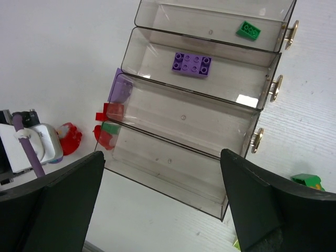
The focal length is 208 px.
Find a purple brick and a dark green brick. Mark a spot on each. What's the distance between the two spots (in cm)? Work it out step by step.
Purple brick: pixel (192, 64), depth: about 34.8 cm
Dark green brick: pixel (248, 30), depth: about 33.3 cm
Gap across the image: about 10.3 cm
Depth gap = 34.8 - 33.3 = 1.5 cm
Total distance = sqrt(gap across the image^2 + depth gap^2) = sqrt(10.3^2 + 1.5^2) = 10.4 cm
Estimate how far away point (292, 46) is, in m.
0.326
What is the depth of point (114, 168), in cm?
40.2
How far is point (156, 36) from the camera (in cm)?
36.5
